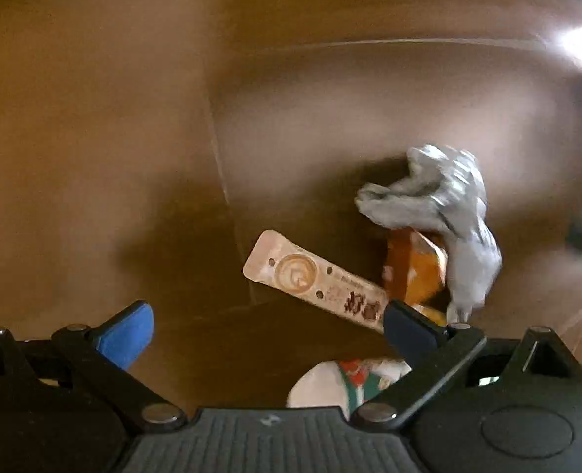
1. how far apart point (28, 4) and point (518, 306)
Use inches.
17.2
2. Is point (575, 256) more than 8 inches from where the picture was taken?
Yep
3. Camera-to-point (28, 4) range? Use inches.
5.7
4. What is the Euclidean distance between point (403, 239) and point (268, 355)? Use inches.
4.2
